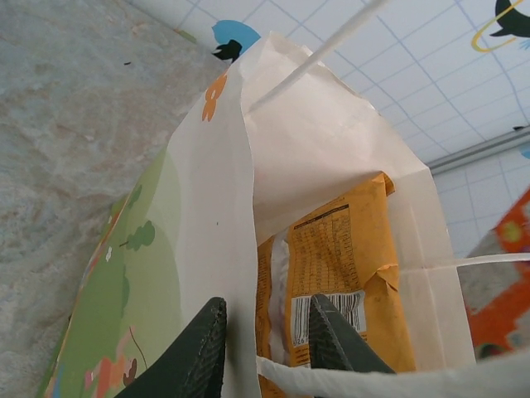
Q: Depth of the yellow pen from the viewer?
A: I can't answer that: there isn't a yellow pen in the photo.
